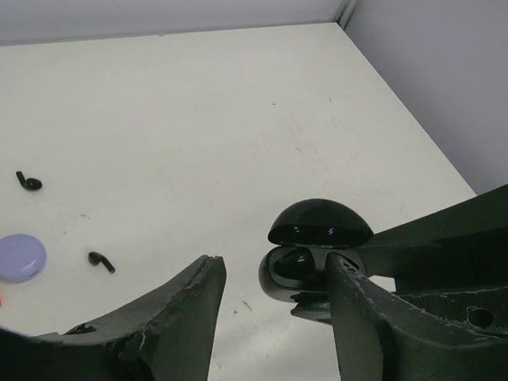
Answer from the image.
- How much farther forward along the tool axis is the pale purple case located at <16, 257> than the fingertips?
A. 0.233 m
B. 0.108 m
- B
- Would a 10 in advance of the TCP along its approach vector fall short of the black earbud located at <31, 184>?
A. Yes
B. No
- B
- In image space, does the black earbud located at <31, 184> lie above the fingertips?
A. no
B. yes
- B
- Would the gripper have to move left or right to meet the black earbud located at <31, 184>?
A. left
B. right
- A
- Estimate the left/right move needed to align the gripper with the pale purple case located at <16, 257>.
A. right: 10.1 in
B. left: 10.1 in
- B
